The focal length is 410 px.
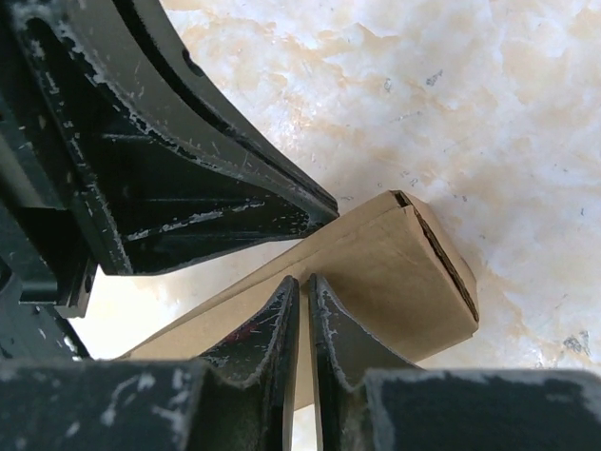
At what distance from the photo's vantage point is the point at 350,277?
0.462ft

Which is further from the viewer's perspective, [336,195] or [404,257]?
[336,195]

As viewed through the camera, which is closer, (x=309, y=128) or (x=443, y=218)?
(x=443, y=218)

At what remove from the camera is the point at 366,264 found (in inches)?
5.43

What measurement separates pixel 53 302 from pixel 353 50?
20.1cm

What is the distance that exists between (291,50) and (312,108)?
0.040 m

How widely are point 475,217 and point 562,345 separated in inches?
3.01

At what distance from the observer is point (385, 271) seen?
5.35 inches

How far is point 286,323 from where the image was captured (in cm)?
9.8

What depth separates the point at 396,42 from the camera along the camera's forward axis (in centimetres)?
23.1

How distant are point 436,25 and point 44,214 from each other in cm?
21.0

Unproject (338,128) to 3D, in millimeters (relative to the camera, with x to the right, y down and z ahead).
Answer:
(23, -57, 244)

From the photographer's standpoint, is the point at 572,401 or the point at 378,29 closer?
the point at 572,401

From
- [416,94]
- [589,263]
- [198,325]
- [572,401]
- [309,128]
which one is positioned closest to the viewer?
[572,401]

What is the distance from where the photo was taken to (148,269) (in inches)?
5.76

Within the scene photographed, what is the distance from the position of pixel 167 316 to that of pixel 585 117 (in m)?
0.279

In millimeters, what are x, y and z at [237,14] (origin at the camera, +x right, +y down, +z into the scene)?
(-41, -138, 271)

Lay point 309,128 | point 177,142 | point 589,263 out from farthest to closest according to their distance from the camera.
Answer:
1. point 309,128
2. point 589,263
3. point 177,142

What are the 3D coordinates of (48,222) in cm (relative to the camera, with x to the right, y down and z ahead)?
(-6.9, -0.1, 11.5)

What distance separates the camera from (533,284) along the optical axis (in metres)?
0.204

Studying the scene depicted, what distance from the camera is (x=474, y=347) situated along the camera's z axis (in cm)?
21.5

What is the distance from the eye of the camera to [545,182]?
0.663ft

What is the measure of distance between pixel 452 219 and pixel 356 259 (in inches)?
4.07
